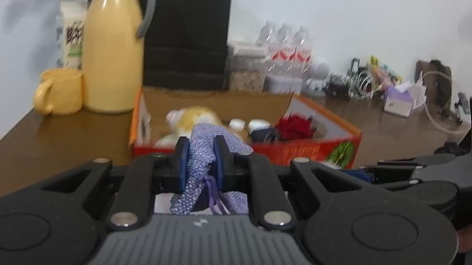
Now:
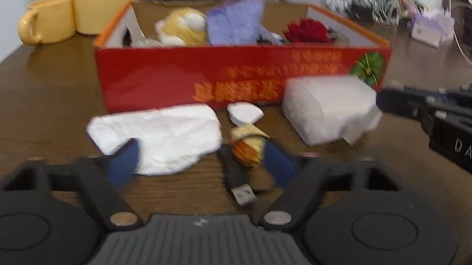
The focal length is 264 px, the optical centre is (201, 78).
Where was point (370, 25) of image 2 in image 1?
[346, 101]
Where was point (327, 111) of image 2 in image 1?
hidden
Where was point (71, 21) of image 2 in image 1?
[81, 96]
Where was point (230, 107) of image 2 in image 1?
hidden
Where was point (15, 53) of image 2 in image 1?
[26, 120]
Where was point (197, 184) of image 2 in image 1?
hidden
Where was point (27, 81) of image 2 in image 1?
[48, 152]
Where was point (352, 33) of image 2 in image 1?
[329, 123]
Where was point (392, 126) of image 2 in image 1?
hidden
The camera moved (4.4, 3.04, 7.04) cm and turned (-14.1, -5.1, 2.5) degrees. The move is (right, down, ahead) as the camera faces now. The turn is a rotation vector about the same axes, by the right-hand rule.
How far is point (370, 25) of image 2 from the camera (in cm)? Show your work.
Match in image 1: (346, 101)
Lens distortion: too large to triangulate
Depth ≈ 65.7 cm
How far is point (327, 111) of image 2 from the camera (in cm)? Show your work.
Match in image 1: hidden, so can't triangulate
Depth ≈ 19.4 cm
